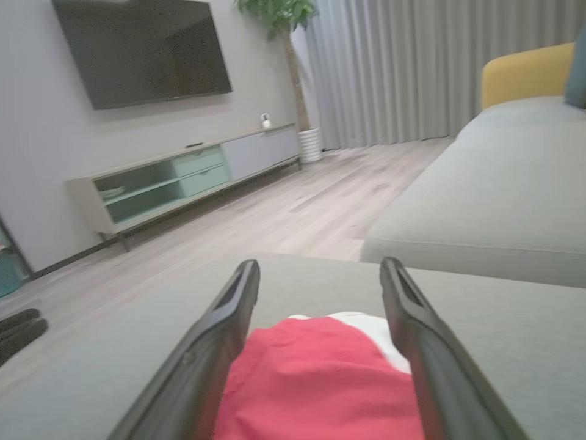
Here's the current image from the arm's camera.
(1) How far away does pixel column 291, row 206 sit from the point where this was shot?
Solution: 2.13m.
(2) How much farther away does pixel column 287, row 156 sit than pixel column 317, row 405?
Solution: 3.04m.
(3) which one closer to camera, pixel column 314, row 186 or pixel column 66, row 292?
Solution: Pixel column 66, row 292.
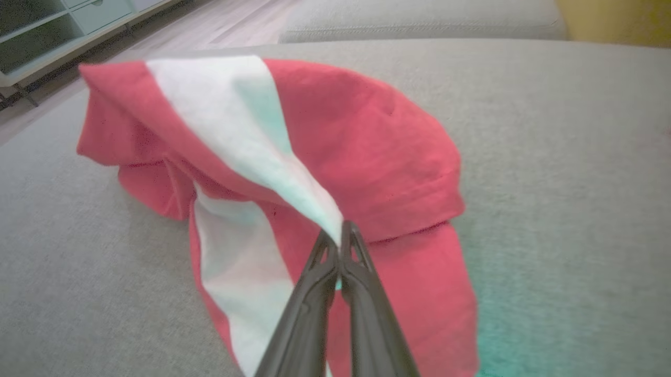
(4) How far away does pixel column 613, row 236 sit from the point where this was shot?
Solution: 0.12m.
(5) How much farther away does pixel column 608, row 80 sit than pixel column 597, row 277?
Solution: 0.08m.
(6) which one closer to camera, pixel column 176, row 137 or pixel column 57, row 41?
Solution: Pixel column 176, row 137.
